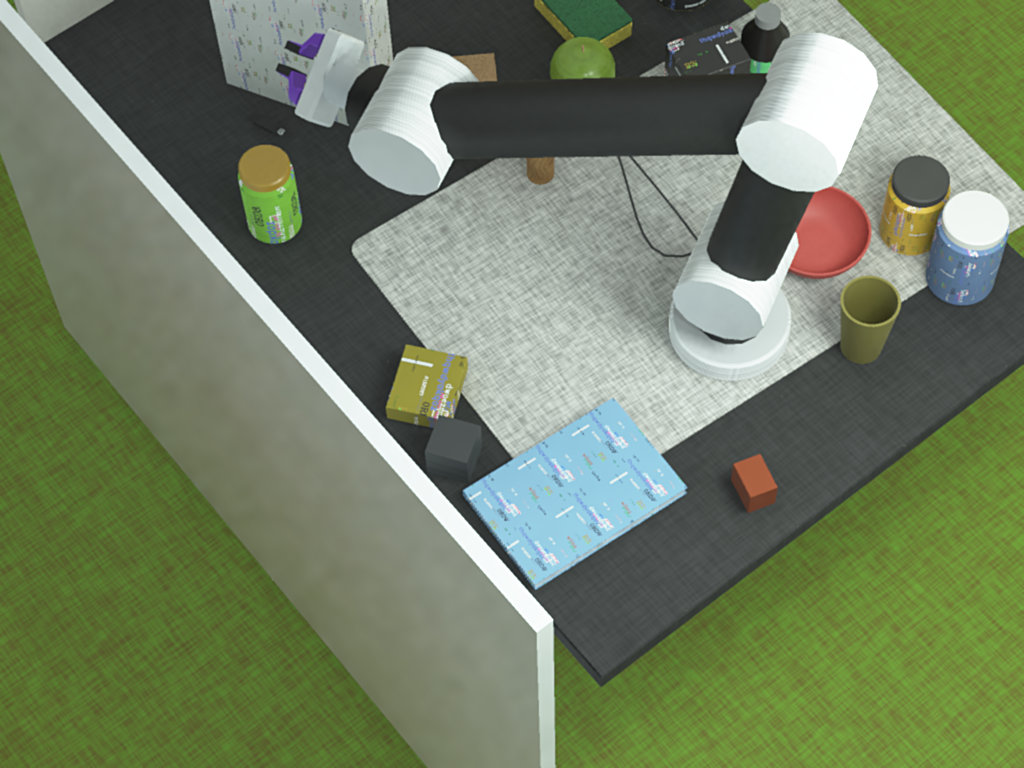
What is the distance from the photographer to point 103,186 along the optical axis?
2.631m

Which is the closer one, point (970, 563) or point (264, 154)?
point (264, 154)

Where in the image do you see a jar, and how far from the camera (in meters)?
[914,204], 2.623 meters

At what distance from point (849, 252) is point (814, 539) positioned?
24.81 inches

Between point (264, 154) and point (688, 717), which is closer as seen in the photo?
point (264, 154)

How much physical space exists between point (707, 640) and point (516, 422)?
26.17 inches

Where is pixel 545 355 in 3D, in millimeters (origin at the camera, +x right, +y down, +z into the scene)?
(38, -33, 2658)

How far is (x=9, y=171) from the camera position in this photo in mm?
3055

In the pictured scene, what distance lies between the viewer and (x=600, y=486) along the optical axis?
2558 millimetres

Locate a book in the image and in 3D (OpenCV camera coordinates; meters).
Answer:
(574, 492), at (0.069, 0.119, 2.555)

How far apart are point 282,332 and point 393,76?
0.293 m

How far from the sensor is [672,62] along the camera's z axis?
2731 millimetres

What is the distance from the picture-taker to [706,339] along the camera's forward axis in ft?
8.608

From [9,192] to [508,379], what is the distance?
47.49 inches

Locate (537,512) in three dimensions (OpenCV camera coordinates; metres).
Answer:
(0.028, 0.141, 2.544)

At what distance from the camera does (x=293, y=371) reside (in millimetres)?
2393

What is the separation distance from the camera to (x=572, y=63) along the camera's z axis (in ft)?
9.111

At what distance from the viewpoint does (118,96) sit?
2.856 meters

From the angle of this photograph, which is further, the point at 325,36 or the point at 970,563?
the point at 970,563
